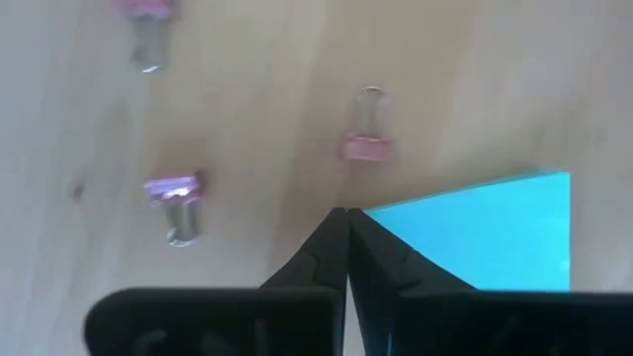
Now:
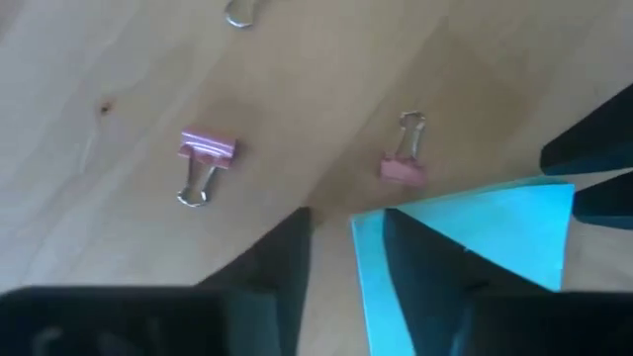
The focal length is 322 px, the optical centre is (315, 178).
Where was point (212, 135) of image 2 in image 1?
[173, 176]
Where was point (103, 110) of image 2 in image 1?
[77, 192]
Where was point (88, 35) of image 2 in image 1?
[35, 134]
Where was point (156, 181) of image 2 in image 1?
[146, 235]
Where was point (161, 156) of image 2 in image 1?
[140, 212]
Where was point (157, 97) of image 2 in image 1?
[114, 162]
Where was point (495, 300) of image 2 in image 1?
on the gripper
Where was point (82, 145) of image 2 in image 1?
[73, 229]
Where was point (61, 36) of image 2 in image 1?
[15, 144]
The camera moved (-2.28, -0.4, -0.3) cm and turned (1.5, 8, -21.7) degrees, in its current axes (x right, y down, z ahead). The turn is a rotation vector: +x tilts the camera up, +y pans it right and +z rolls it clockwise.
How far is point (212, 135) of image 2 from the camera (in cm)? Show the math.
Same point in image 1: (173, 176)
Lens distortion: small
Corrected for the turn = (173, 176) rotated by (-1.5, -8, 21.7) degrees = (127, 119)
Disparity in x = 127 − 212 = -85 px
Pixels from centre = 127 − 315 = -188 px
Depth = (focal length × move right − pixels from centre × move ahead) / disparity = (322 × (-2.28) − (-188) × (-0.3)) / (-85) = (-734.16 − 56.4) / (-85) = -790.56 / (-85) = 9.3 cm
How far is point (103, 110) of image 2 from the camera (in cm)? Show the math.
Same point in image 1: (77, 192)
Lens distortion: small
Corrected for the turn = (77, 192) rotated by (-1.5, -8, 21.7) degrees = (13, 93)
Disparity in x = 13 − 103 = -90 px
Pixels from centre = 13 − 315 = -302 px
Depth = (focal length × move right − pixels from centre × move ahead) / disparity = (322 × (-2.28) − (-302) × (-0.3)) / (-90) = (-734.16 − 90.6) / (-90) = -824.76 / (-90) = 9.2 cm
